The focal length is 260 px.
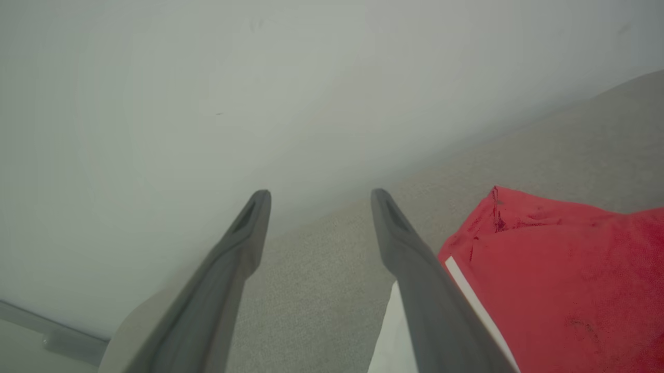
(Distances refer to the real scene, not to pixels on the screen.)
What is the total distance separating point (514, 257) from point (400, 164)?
1.081 ft

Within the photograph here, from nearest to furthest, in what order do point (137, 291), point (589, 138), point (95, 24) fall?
1. point (95, 24)
2. point (589, 138)
3. point (137, 291)

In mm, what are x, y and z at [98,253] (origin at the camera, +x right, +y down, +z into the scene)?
(-492, 161, 518)

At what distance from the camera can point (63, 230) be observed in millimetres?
465

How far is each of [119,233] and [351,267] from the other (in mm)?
491

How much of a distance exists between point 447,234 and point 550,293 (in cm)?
11.5

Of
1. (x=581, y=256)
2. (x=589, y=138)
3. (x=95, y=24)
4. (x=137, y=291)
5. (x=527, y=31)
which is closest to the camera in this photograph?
(x=581, y=256)

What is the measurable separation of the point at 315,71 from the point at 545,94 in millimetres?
488

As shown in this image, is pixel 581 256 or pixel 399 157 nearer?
pixel 581 256

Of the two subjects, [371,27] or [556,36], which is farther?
[556,36]

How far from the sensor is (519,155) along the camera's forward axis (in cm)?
36.9

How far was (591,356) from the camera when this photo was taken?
0.535ft

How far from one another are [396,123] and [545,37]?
305mm

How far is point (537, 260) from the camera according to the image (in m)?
0.218

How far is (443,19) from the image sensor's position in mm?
380

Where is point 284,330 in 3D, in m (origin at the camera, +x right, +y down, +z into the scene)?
(-0.049, 0.166, 0.271)

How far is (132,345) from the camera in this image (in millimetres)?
315

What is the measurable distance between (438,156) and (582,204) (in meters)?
0.292

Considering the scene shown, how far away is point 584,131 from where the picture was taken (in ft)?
1.207

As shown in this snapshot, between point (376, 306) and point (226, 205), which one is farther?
point (226, 205)

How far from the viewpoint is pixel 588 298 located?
0.187 m

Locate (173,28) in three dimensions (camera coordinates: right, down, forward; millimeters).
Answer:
(-202, -193, 318)

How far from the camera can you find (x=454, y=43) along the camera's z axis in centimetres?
40.6
